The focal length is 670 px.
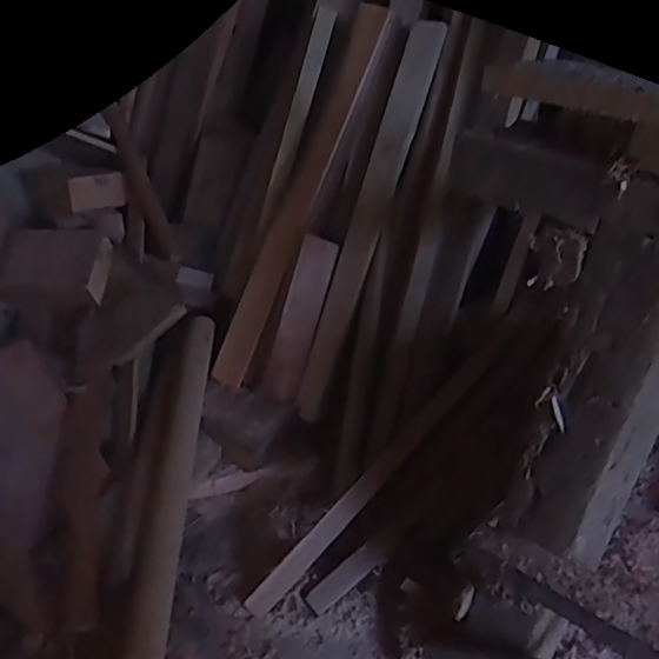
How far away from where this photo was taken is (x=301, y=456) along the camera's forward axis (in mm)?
1073

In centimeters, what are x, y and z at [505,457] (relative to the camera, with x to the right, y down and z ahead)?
(23.2, 16.8, 88.0)

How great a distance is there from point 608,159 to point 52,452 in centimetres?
79.3

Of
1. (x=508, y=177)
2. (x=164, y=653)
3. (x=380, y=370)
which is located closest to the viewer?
(x=508, y=177)

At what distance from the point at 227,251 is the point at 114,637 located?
63.3 centimetres

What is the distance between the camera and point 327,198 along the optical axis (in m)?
1.068

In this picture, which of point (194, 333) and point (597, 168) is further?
point (194, 333)

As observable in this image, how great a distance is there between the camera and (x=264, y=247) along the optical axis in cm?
109.9

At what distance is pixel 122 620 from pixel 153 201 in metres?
0.734

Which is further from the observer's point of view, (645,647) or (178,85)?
(178,85)

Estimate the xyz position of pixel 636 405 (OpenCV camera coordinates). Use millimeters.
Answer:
(247, 61, 538)

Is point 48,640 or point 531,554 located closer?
point 531,554

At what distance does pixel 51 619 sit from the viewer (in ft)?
2.625

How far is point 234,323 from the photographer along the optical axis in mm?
1132

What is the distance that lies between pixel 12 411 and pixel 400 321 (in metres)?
0.569

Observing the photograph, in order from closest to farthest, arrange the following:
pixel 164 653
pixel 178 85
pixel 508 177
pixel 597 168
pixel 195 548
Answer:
pixel 597 168
pixel 508 177
pixel 164 653
pixel 195 548
pixel 178 85

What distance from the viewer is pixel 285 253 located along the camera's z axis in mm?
1066

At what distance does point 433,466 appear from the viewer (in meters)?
1.148

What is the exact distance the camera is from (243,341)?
111.0 cm

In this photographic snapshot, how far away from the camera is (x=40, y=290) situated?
1100mm

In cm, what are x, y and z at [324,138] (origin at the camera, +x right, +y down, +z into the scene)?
(-0.8, -30.0, 104.5)

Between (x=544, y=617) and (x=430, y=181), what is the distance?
60.5 cm

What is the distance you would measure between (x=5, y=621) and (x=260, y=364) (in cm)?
49.4
